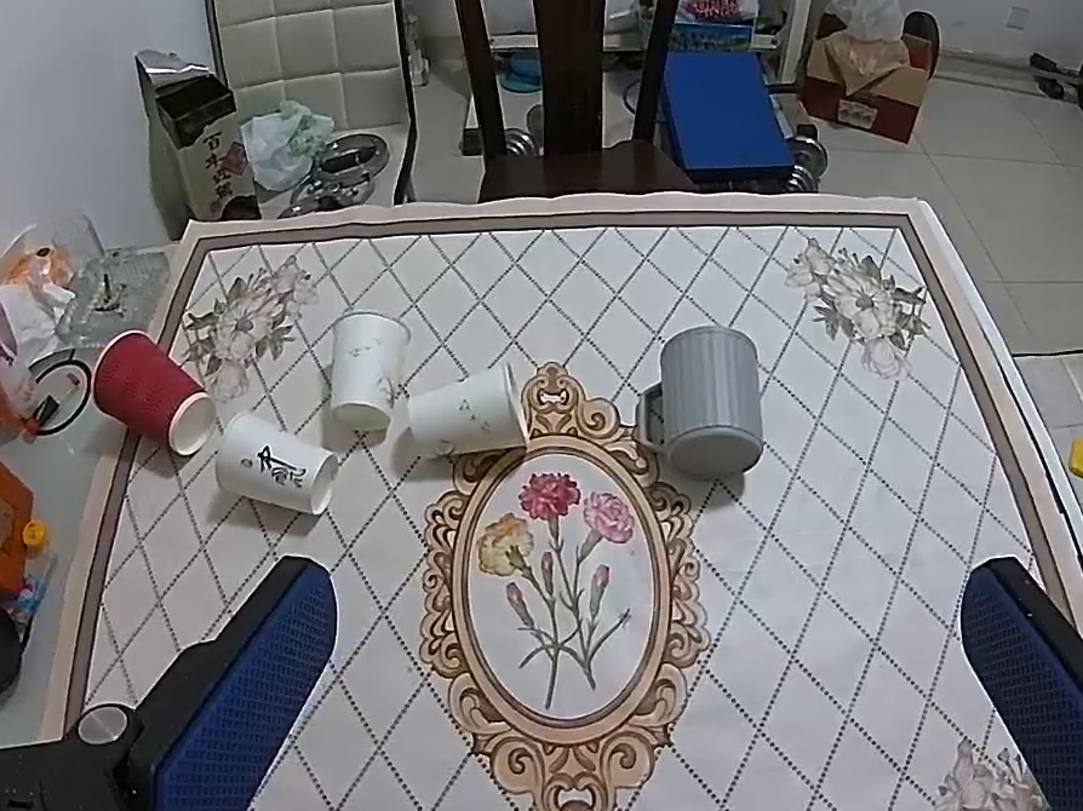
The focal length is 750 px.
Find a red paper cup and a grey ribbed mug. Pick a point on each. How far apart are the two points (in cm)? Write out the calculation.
Red paper cup: pixel (139, 386), depth ~ 55.4 cm
Grey ribbed mug: pixel (704, 408), depth ~ 57.7 cm
Offset in the image plane ~ 49.7 cm
Depth offset = 57.7 - 55.4 = 2.3 cm
Distance = sqrt(offset in the image plane**2 + depth offset**2) = sqrt(49.7**2 + 2.3**2) = 49.8 cm
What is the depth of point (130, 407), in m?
0.553
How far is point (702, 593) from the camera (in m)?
0.553
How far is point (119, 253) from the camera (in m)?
0.731
